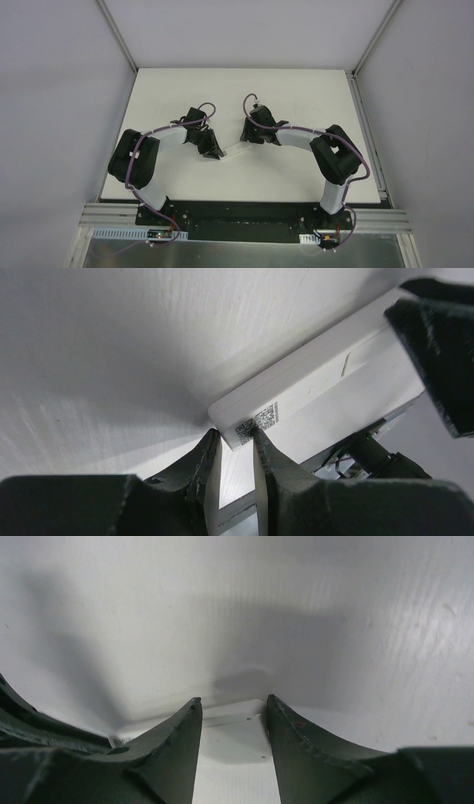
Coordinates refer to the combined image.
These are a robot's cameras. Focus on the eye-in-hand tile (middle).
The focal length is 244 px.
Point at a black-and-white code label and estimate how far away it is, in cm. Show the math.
Pixel: (260, 420)
Opposite edges: (238, 436), (277, 411)
Size in the image = sqrt((277 - 238)**2 + (436 - 411)**2) = 46 px
Actual size ~ 2.7 cm
Depth = focal length * actual size / size in the image = 244 * 2.7 / 46 = 14.3 cm
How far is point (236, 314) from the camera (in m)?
0.099
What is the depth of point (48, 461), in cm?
9.7
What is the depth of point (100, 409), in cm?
9.4
